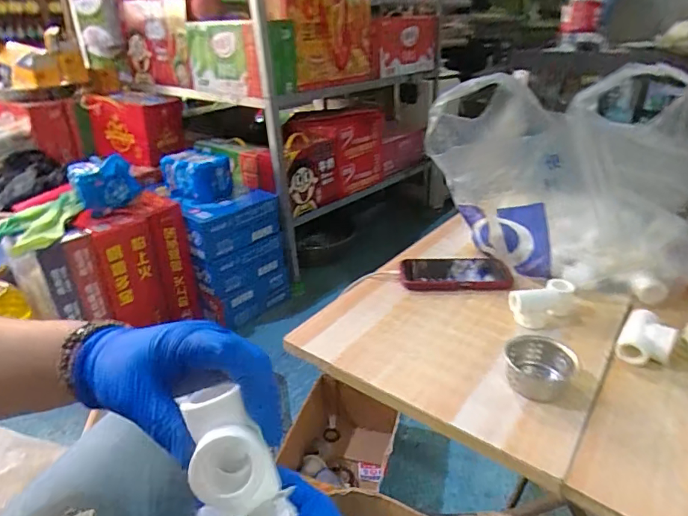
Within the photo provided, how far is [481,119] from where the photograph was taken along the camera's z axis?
82.6 cm

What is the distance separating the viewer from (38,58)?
1819 millimetres

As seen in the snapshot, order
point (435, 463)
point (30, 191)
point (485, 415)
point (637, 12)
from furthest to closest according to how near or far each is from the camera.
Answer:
point (30, 191), point (435, 463), point (637, 12), point (485, 415)

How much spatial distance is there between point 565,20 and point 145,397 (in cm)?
97.7

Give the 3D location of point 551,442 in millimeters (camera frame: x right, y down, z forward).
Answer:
(201, 179, 449)

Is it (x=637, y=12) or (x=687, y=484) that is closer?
(x=687, y=484)

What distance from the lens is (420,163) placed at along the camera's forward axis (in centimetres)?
200.3

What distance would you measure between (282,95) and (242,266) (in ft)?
1.769

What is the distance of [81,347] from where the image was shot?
293 millimetres

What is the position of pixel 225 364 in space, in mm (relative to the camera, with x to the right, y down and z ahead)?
(-64, 58, 254)

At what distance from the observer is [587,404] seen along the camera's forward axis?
1.610ft

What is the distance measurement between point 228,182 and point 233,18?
22.55 inches

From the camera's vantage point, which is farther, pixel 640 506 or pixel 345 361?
pixel 345 361

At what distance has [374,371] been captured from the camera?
1.790 ft

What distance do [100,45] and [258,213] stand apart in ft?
3.701

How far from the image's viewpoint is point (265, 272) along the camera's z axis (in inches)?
59.07

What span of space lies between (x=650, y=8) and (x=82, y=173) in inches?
50.85

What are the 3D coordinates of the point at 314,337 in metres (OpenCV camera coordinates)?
(-0.037, 0.102, 0.595)

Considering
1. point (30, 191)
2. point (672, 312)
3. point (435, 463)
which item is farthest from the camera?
point (30, 191)

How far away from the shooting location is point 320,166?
5.326ft

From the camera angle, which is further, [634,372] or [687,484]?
[634,372]

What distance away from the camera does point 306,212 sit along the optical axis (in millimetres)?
1592

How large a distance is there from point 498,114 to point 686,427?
23.08 inches
